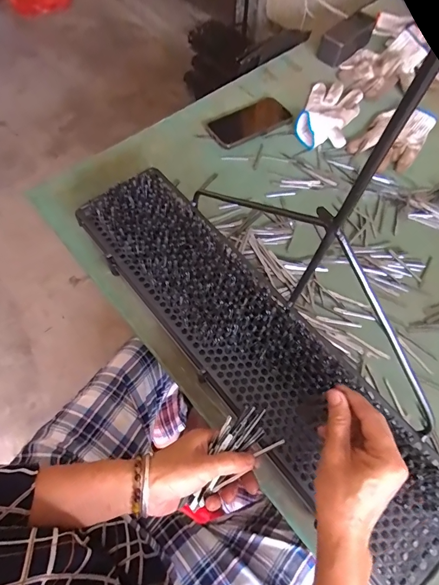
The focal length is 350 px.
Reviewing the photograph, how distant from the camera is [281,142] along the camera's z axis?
704 mm

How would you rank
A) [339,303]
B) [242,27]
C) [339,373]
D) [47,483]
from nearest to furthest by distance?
1. [47,483]
2. [339,373]
3. [339,303]
4. [242,27]

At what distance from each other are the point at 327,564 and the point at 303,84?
84.0cm

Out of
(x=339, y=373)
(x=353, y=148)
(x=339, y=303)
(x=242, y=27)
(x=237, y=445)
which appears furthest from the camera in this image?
(x=242, y=27)

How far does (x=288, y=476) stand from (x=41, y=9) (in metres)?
2.578

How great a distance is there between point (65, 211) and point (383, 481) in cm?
59.7

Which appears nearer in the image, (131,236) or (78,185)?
(131,236)

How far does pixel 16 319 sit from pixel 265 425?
3.369ft

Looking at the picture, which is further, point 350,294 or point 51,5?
point 51,5

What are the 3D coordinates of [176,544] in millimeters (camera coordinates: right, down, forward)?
(-55, 320, 429)

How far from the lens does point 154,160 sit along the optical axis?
66.8 cm

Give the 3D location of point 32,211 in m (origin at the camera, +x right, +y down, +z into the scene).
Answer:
(-0.765, -0.331, 1.420)

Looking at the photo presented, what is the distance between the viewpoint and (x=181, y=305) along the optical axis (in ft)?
1.481

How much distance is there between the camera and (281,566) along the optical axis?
44.9 cm

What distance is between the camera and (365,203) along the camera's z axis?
0.642 m

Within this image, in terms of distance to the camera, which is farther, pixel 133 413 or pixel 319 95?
pixel 319 95

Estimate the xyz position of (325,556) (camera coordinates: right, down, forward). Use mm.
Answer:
(86, 215, 280)

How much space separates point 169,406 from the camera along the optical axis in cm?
72.9

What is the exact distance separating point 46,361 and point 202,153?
2.649 feet

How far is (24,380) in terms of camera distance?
3.496 ft

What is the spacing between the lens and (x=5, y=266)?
3.960 feet

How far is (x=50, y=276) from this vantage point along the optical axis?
4.002 ft

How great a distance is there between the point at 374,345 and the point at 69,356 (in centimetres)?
94.1
